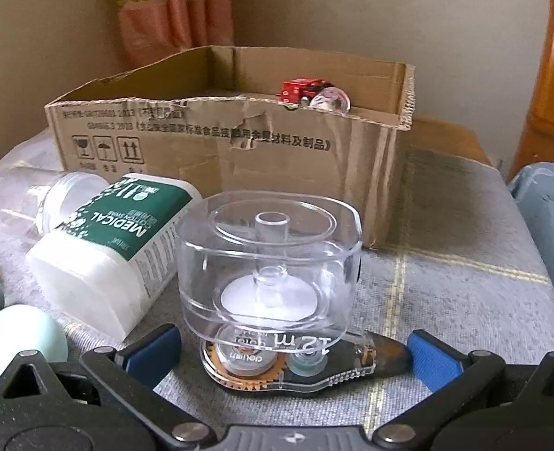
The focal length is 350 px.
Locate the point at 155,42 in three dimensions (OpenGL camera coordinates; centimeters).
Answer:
(-25.4, 37.9, -62.1)

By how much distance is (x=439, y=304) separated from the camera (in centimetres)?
16.2

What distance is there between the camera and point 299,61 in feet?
1.214

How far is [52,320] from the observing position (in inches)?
5.35

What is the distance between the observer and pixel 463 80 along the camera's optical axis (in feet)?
2.302

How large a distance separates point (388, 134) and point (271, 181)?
6.7 cm

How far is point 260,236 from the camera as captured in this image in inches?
4.78

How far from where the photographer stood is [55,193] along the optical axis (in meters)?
0.165

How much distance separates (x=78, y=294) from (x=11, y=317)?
0.043 meters

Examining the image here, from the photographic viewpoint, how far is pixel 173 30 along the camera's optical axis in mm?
602

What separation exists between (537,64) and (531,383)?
86.7 centimetres

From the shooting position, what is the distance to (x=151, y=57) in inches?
25.73

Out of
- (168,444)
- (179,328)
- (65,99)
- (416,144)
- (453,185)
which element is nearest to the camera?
(168,444)

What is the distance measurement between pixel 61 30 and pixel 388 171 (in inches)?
27.47

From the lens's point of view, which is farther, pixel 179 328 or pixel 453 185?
pixel 453 185

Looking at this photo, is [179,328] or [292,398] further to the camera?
[179,328]

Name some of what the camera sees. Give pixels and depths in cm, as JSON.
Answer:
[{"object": "correction-tape dispenser", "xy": [301, 364], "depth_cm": 11.8}]

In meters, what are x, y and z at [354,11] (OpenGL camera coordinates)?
(0.177, 0.521, -0.717)
